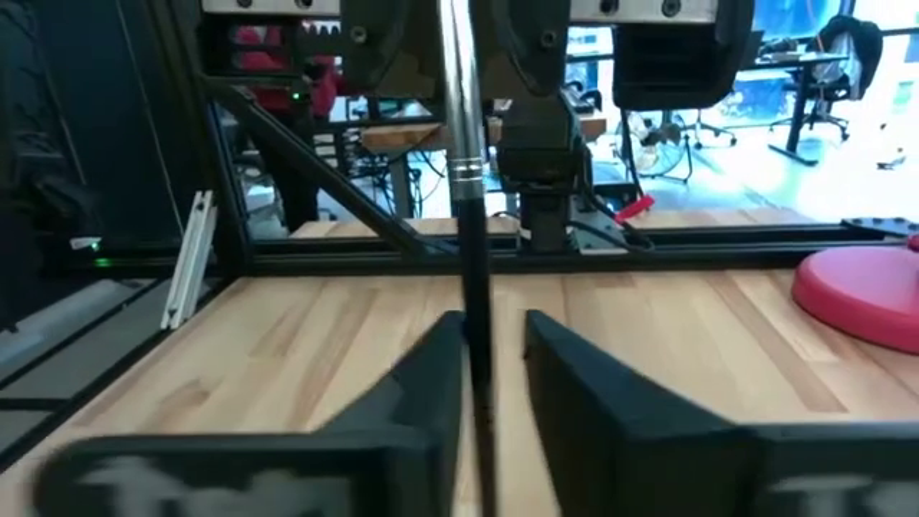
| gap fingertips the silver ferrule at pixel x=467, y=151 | 44 mm. |
